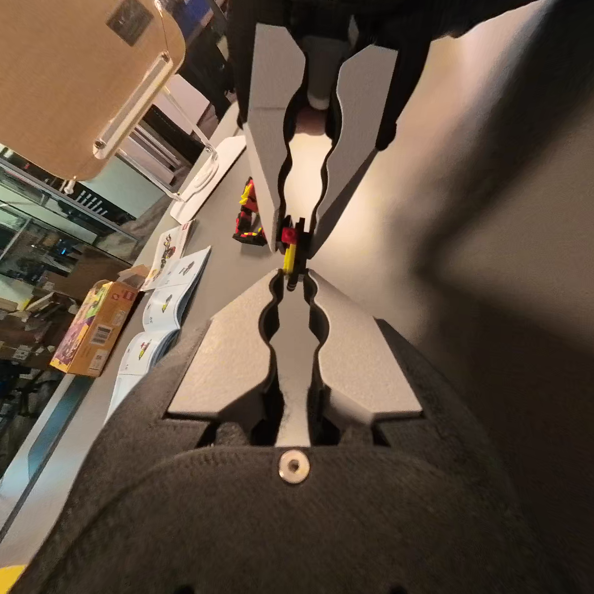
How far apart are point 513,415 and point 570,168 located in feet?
0.48

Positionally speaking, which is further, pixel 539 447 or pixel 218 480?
pixel 539 447

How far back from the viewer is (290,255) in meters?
0.13

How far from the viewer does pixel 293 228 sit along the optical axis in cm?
13.1

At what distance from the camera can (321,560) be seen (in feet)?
0.13

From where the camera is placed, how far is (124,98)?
16.44 inches

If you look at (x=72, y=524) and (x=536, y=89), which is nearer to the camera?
(x=72, y=524)

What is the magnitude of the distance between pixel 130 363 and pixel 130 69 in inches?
18.86

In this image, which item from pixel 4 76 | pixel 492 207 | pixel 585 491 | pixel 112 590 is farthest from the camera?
pixel 4 76

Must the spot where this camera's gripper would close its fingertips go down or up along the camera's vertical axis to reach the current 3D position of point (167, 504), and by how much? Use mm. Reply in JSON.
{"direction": "down", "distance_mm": 53}

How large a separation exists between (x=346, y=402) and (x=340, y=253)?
6.68 inches

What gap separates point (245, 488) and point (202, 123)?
5.70 meters

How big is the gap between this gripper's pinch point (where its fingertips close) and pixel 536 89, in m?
0.22

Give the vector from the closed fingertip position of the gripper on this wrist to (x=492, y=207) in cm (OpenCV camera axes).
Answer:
(12.6, -4.3, 0.9)

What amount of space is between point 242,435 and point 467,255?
166mm

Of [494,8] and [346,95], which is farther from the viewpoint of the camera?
[494,8]

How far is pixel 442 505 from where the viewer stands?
45mm

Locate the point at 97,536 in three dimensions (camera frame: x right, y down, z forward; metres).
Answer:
(-0.033, 0.040, 0.042)

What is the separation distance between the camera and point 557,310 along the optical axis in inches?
4.76

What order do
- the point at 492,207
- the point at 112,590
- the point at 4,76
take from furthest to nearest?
the point at 4,76, the point at 492,207, the point at 112,590

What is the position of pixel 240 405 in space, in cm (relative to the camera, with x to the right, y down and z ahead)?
(-1.5, 2.9, 6.6)

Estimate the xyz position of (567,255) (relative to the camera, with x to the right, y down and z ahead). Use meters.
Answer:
(0.139, -0.021, 0.128)

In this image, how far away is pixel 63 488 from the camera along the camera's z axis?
321 millimetres

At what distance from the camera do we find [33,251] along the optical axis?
14.273 feet

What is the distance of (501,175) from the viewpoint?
0.17 metres

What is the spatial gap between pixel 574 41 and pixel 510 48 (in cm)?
4.5

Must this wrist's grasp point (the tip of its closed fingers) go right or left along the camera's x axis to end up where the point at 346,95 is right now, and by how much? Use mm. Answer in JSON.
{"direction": "right", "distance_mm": 24}
